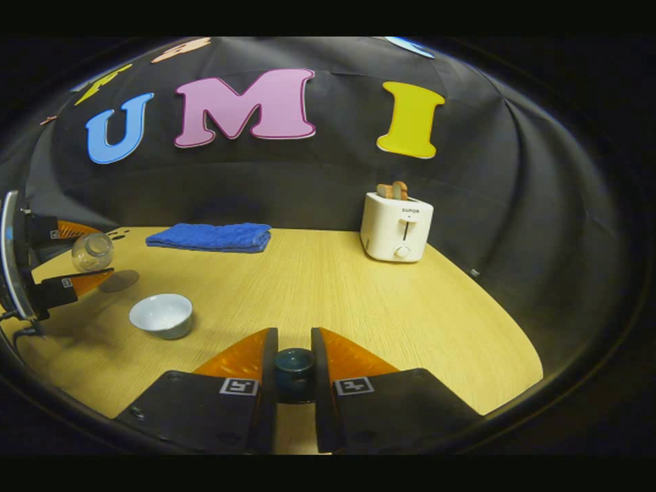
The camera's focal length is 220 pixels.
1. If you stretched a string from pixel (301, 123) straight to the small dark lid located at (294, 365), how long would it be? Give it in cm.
55.4 cm
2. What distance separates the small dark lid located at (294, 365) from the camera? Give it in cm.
9.4 cm
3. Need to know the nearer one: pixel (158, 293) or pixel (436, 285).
Pixel (158, 293)
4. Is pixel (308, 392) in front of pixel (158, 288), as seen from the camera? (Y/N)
Y
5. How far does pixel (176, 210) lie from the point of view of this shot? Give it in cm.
55.3 cm
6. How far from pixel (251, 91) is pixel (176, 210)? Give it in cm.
45.9 cm
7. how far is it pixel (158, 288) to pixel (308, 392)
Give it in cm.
35.0 cm
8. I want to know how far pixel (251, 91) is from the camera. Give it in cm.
39.2 cm
